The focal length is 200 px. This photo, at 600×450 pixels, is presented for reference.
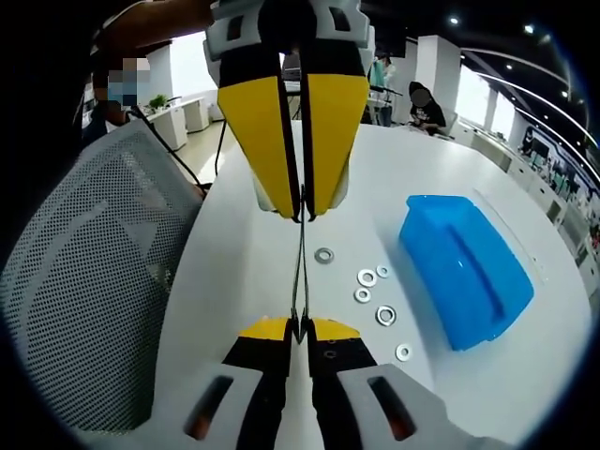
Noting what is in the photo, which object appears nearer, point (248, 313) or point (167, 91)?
point (248, 313)

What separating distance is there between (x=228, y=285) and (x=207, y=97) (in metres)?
4.727

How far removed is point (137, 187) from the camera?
0.166m

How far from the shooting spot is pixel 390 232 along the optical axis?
224mm

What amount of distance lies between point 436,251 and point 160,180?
0.323 meters

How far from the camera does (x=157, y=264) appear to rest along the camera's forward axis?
6.99 inches

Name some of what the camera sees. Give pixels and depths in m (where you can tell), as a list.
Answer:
- tweezers [302, 240]
- washers [366, 277]: 0.178 m
- mesh chair [95, 282]

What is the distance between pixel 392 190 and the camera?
29.7cm

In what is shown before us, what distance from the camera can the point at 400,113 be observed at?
315.4cm

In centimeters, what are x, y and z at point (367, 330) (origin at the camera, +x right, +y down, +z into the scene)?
(5.3, 8.3, 14.0)

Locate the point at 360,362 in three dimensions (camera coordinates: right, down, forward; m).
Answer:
(0.022, 0.051, 0.061)

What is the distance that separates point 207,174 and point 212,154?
62.8 cm

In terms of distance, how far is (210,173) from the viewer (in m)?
1.890

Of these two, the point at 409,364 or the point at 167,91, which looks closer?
the point at 409,364

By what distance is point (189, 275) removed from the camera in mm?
172

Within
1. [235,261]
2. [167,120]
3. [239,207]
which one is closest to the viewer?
[235,261]

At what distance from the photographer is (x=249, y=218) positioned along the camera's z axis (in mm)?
238

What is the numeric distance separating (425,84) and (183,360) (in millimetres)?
4634
